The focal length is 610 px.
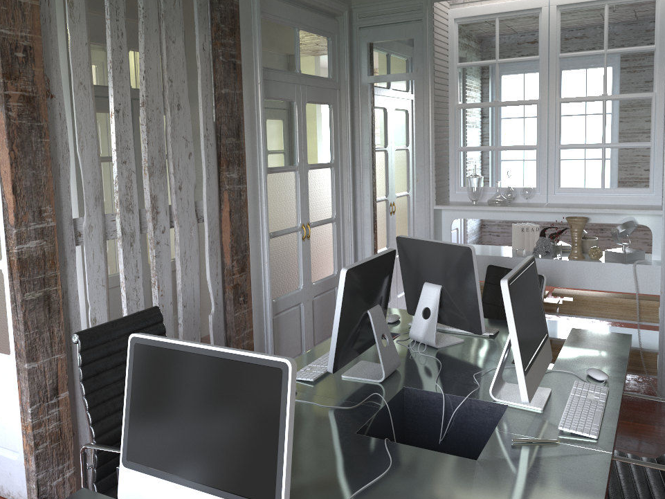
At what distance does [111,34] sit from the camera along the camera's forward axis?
2.66 meters

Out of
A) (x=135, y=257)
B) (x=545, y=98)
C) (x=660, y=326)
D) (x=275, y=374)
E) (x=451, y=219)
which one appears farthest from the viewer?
(x=451, y=219)

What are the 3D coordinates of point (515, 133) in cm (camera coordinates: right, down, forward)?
(135, -86, 450)

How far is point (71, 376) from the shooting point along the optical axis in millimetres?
2606

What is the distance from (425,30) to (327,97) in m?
0.84

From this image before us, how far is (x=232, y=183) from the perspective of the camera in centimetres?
342

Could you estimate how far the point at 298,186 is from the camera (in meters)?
4.14

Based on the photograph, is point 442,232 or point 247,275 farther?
point 442,232

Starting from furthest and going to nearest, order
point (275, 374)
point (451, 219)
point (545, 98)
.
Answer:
1. point (451, 219)
2. point (545, 98)
3. point (275, 374)

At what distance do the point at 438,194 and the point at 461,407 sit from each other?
2468mm

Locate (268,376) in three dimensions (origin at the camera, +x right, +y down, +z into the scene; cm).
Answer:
(-14, 28, 135)

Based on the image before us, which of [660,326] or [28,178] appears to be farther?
[660,326]

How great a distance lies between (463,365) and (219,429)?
4.76 ft

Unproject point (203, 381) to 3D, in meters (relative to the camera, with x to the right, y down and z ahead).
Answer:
(-0.30, 0.31, 1.44)

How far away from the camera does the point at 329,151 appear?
4.50 m

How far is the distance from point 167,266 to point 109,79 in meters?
0.94

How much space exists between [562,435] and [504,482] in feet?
1.20

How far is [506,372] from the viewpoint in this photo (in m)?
2.53

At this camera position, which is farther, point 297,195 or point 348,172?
point 348,172

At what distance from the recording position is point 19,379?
2.41m

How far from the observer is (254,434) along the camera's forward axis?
1368 millimetres

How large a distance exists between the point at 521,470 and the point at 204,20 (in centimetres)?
261

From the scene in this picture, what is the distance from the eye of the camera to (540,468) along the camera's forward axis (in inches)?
70.8
